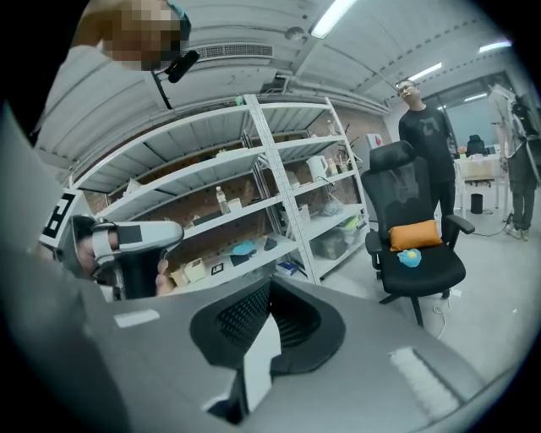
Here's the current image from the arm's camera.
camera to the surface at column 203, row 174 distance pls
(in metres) That's 0.978m.
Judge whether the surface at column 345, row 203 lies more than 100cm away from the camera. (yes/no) yes
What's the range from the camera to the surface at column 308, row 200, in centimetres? The depth is 179.3cm.
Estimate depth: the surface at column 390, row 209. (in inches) Around 27.2in.
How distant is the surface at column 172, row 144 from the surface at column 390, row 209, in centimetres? Estimated: 185.9cm.
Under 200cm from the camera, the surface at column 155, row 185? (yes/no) yes
